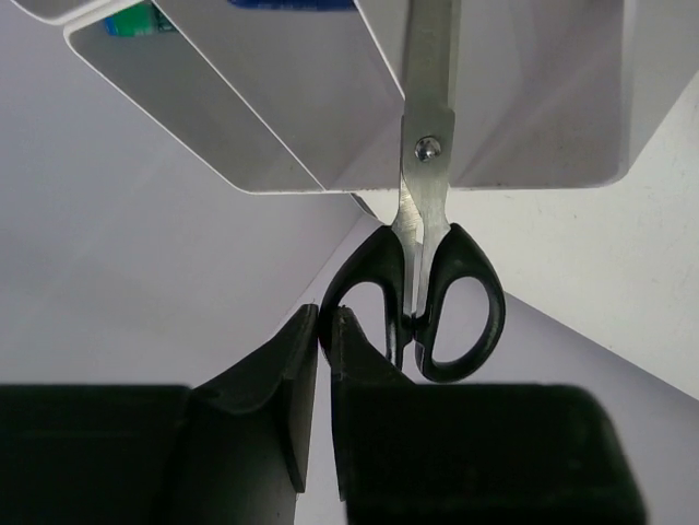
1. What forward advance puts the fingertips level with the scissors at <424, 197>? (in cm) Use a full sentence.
The along-axis distance from the fingertips to the scissors at <424, 197> works out to 1.7 centimetres.
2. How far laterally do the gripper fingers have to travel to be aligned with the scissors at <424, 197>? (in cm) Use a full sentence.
For the fingers to line up with the scissors at <424, 197>, the hand should shift 3.0 centimetres right.
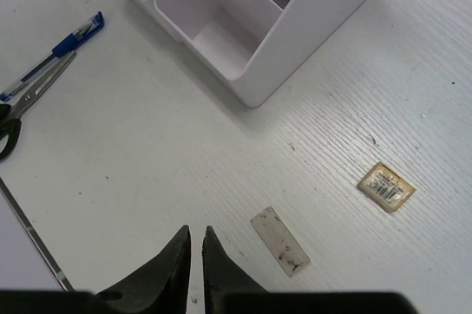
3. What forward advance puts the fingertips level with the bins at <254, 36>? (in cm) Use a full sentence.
The along-axis distance from the fingertips to the bins at <254, 36> works out to 20.9 centimetres.
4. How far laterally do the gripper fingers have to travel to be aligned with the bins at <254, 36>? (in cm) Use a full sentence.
For the fingers to line up with the bins at <254, 36>, the hand should shift 4.2 centimetres right.
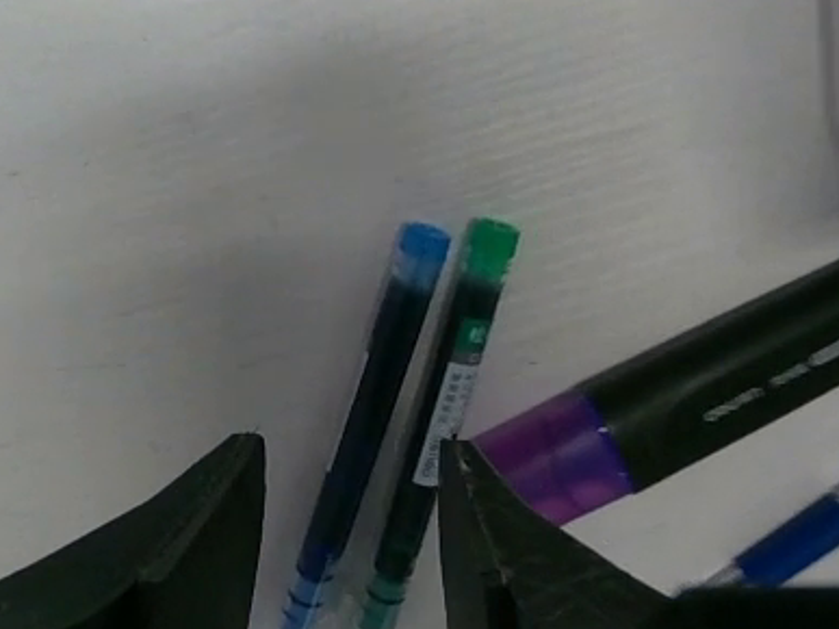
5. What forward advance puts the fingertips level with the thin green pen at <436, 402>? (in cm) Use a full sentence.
The along-axis distance from the fingertips to the thin green pen at <436, 402> works out to 2.7 centimetres.
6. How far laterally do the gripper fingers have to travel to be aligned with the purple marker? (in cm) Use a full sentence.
For the fingers to line up with the purple marker, the hand should shift 7.7 centimetres right.
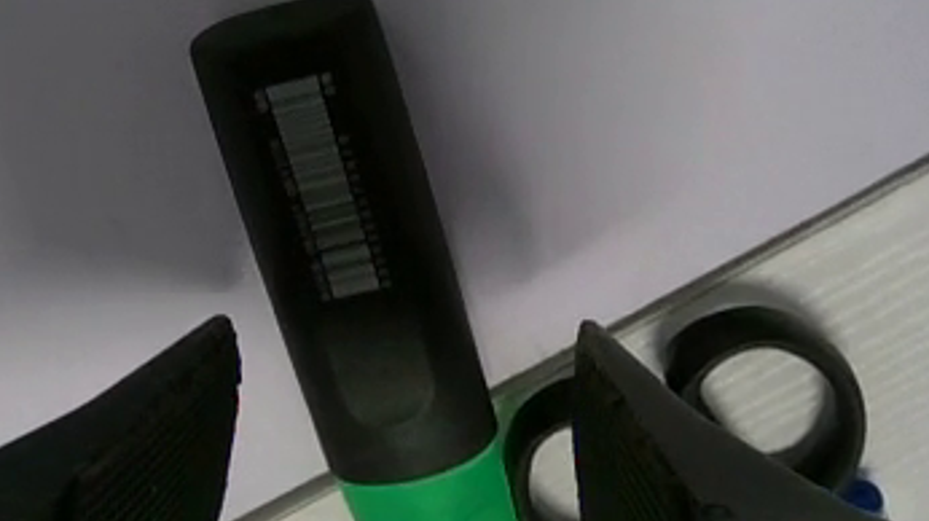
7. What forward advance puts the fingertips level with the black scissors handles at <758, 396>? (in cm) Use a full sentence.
The along-axis distance from the fingertips to the black scissors handles at <758, 396> works out to 1.1 centimetres.
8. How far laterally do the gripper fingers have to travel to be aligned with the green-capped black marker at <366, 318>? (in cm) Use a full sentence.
For the fingers to line up with the green-capped black marker at <366, 318>, the hand should shift 0.5 centimetres left.
